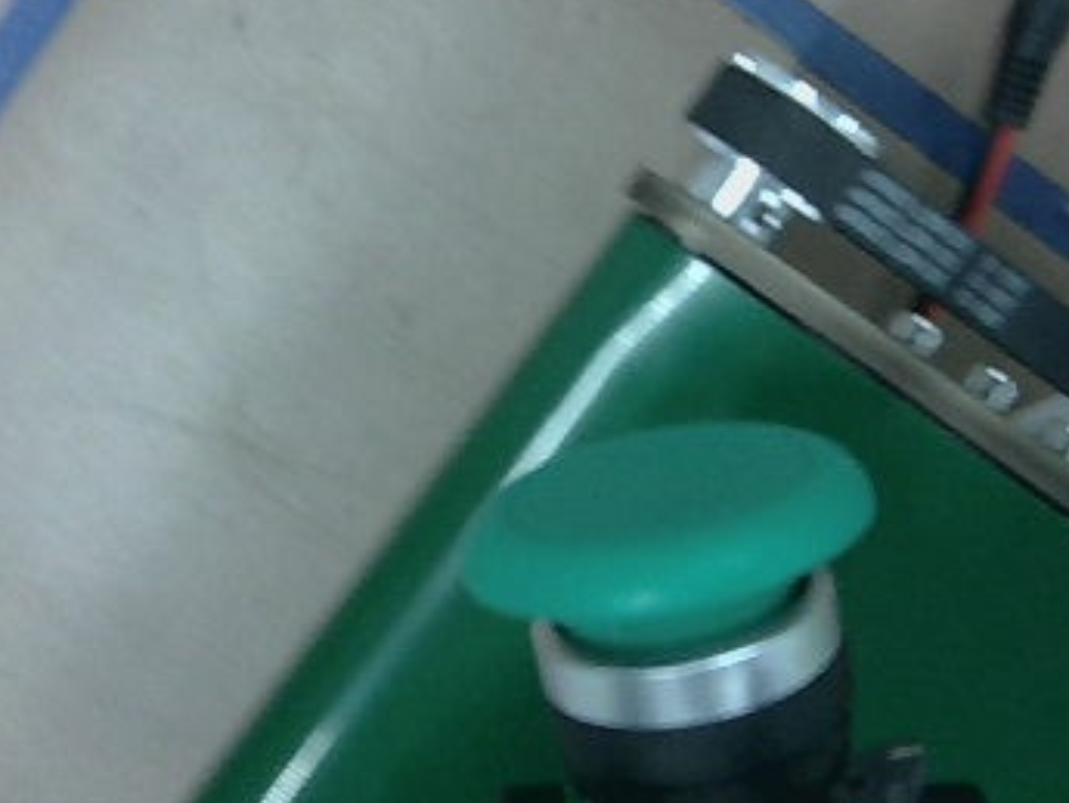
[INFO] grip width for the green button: 4.0 cm
